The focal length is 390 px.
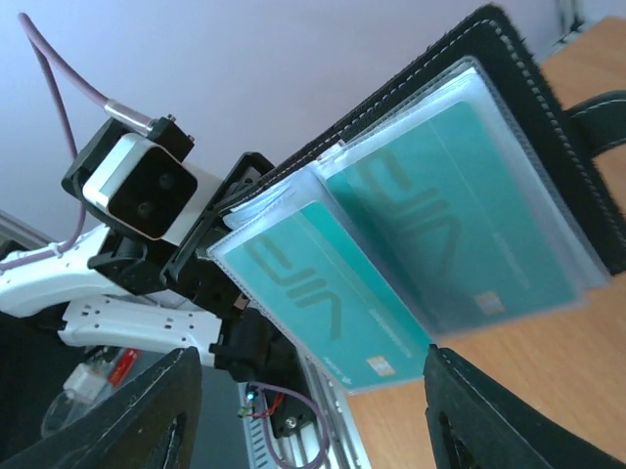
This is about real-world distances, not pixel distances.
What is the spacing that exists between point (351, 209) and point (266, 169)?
0.414ft

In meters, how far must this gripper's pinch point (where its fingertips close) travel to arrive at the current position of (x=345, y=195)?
0.061

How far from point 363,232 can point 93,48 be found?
579 millimetres

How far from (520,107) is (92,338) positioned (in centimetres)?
52.7

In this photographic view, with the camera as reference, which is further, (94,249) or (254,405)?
(254,405)

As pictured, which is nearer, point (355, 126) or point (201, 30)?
point (355, 126)

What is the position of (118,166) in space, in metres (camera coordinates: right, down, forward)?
(-0.092, -0.031, 0.184)

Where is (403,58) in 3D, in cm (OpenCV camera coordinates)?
(16.6, -31.0, 68.2)

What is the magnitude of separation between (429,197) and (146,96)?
1.949ft

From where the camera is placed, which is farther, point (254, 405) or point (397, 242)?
point (254, 405)

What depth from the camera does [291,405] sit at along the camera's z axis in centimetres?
55.6

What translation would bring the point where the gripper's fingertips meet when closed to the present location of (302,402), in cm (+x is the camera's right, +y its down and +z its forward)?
(-1.1, 21.0, 45.3)

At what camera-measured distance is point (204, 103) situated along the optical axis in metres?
0.634

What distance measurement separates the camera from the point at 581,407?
1.255 feet

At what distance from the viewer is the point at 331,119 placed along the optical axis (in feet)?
2.346

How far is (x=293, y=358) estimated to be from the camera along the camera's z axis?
0.596 m

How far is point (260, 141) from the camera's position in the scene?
0.704 metres

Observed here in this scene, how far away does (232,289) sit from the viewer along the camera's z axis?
24.9cm

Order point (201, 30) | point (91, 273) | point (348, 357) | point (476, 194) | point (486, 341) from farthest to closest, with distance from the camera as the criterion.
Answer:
1. point (201, 30)
2. point (486, 341)
3. point (91, 273)
4. point (348, 357)
5. point (476, 194)

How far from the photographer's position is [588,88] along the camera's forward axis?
595mm

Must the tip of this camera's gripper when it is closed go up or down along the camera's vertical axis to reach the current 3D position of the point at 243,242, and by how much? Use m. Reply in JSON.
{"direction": "up", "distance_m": 0.030}

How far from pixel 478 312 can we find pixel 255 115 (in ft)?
1.960

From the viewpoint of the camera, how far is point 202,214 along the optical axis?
241 mm

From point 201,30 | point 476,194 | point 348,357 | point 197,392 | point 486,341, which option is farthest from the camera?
point 201,30

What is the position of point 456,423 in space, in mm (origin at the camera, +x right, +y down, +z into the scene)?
(29, 38, 76)

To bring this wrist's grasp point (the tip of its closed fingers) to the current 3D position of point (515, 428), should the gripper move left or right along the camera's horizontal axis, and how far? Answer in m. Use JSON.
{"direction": "right", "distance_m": 0.030}
